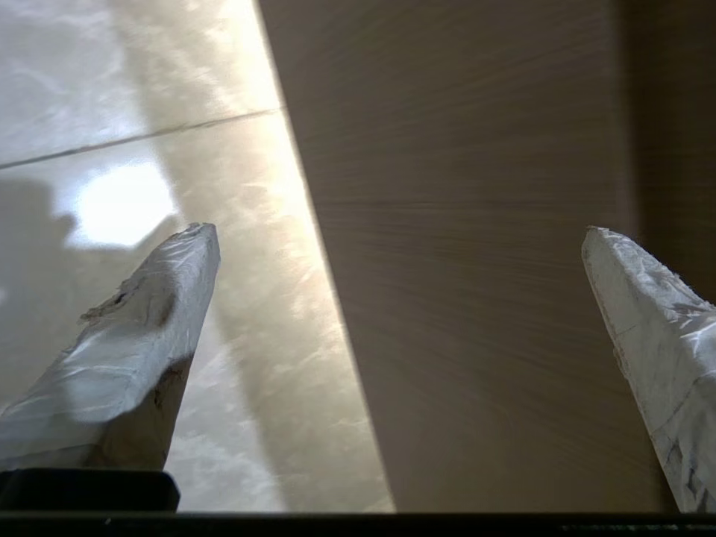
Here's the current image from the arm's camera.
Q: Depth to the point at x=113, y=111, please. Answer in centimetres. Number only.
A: 48.1
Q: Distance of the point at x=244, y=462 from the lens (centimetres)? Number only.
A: 58.2
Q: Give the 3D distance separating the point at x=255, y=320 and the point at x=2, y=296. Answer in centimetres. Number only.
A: 24.7
